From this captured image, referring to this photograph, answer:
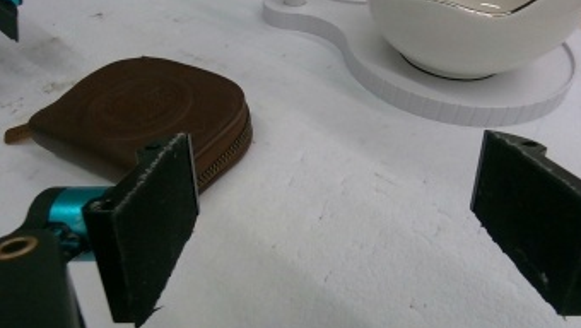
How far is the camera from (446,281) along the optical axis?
6.29 inches

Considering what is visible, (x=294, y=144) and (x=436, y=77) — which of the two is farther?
(x=436, y=77)

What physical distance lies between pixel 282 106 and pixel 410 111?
8.4 centimetres

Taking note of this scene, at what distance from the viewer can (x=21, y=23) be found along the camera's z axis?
0.342m

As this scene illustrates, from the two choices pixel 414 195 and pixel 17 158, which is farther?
pixel 17 158

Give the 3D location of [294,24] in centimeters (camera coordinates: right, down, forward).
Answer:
(0.4, -11.9, 32.1)

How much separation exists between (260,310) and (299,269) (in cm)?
2.5

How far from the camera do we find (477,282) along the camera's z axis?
15.8cm

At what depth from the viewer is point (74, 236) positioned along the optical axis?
0.079 meters

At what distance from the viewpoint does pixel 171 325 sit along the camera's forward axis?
150 millimetres

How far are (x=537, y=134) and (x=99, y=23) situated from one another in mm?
360

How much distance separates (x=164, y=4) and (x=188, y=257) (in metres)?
0.288

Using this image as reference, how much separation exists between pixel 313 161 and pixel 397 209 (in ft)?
0.178

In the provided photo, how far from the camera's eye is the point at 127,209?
7.3 cm

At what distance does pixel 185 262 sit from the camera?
170 mm

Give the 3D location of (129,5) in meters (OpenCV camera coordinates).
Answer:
(-0.155, -0.152, 0.366)

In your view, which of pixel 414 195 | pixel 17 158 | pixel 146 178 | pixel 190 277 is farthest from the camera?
pixel 17 158

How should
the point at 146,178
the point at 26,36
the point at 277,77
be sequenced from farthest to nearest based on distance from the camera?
the point at 26,36, the point at 277,77, the point at 146,178

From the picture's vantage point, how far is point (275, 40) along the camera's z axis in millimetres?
312

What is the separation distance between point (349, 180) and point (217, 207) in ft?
0.235

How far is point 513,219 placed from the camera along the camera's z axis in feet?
0.295

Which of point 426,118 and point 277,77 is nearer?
point 426,118

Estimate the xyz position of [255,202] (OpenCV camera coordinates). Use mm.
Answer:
(-18, 20, 193)
